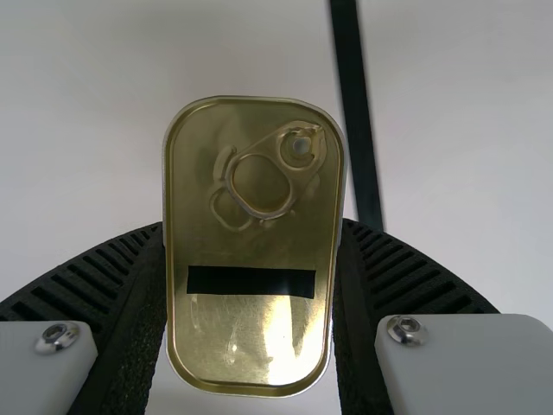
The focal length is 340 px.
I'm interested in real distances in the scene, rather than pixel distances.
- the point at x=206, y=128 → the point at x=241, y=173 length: 16 mm
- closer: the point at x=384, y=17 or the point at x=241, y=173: the point at x=241, y=173
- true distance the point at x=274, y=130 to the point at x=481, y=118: 172 mm
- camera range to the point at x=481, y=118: 209 mm
